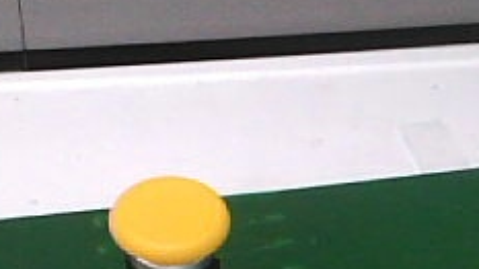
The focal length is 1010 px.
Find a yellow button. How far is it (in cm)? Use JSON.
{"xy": [171, 220], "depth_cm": 31.3}
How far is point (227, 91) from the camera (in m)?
0.60
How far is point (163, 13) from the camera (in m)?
0.60
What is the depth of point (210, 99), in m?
0.60
